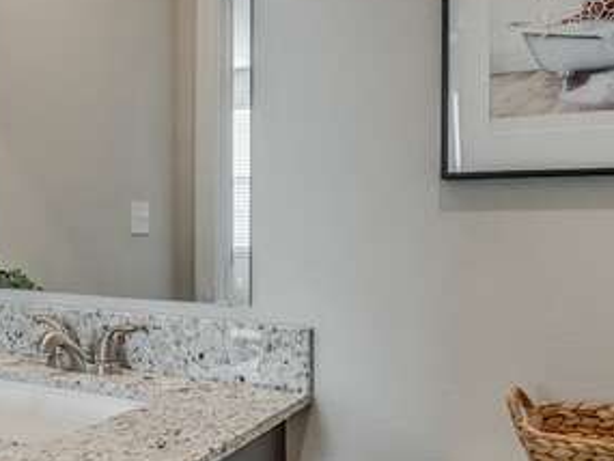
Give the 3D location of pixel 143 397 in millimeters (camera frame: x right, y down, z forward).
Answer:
(-267, 273, 1184)

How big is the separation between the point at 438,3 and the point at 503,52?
0.12 metres

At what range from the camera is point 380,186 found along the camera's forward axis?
1.19m

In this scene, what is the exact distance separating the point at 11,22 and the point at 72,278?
1.83 ft

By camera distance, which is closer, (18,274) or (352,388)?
(352,388)

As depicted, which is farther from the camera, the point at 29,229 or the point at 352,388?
the point at 29,229

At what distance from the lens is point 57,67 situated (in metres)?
1.46

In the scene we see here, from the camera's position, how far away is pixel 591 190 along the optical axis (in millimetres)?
1093

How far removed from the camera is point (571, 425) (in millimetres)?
1051

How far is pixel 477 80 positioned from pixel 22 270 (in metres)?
0.95

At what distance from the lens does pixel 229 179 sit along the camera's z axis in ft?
4.25

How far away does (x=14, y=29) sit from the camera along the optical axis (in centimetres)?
148

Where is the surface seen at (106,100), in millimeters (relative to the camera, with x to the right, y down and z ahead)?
(-388, -254, 1402)

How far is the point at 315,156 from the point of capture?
1230mm

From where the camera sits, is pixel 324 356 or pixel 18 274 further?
pixel 18 274

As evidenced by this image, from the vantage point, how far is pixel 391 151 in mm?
1185

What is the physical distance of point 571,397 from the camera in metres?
1.10

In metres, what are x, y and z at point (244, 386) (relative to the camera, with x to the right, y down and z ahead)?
(-0.11, 0.26, 1.25)

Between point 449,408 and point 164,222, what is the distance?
574 millimetres

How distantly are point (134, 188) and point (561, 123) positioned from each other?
2.36 feet

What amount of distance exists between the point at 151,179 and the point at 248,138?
212 mm
